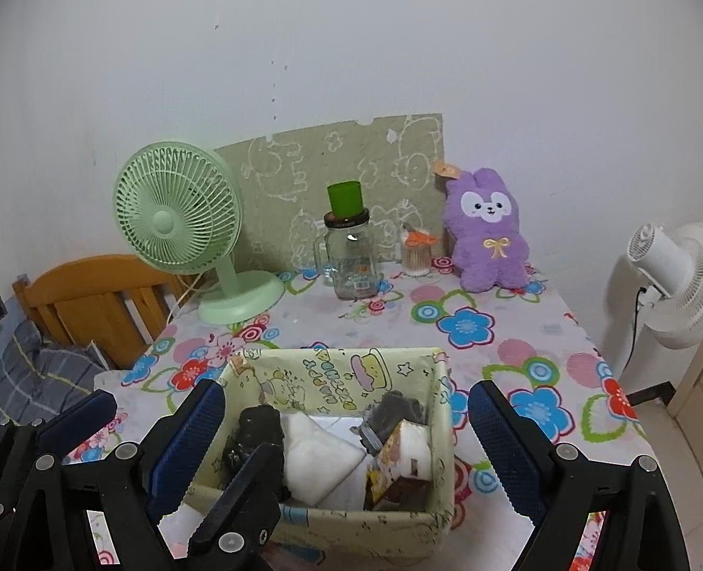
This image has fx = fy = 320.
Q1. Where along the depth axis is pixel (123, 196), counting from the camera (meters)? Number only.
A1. 0.383

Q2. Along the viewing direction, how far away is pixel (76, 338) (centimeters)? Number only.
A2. 82.2

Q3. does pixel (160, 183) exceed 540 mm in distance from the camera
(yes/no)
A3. No

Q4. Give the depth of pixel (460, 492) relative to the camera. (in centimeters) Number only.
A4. 22.8

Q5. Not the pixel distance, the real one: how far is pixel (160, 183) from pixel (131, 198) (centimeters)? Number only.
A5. 6.6

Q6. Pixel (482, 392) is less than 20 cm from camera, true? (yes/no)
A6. Yes

